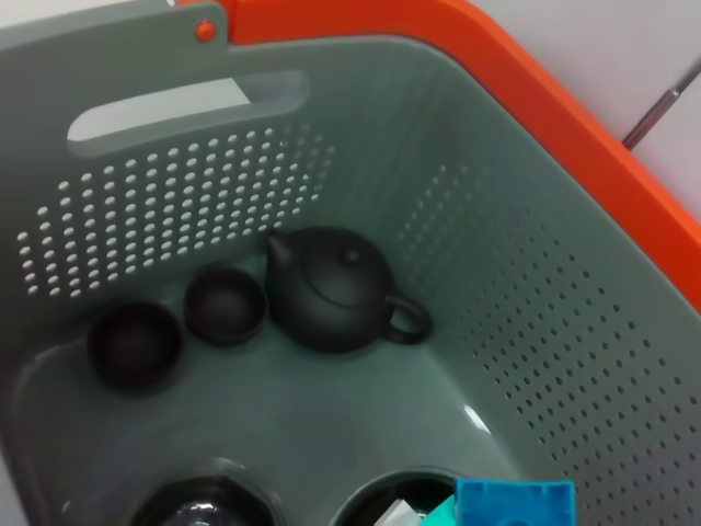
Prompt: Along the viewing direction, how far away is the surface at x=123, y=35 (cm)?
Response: Measured from the camera, the surface at x=123, y=35 is 24.5 cm away.

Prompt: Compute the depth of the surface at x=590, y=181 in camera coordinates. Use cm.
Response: The camera sees the surface at x=590, y=181 at a depth of 29.6 cm.

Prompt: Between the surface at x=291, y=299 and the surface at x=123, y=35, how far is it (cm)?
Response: A straight line from the surface at x=123, y=35 to the surface at x=291, y=299 would be 17.9 cm long.

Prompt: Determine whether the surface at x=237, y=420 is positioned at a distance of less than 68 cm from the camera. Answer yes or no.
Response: Yes.

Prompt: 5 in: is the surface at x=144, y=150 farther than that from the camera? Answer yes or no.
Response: Yes.

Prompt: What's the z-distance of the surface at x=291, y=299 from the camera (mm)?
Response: The surface at x=291, y=299 has a depth from the camera of 383 mm.

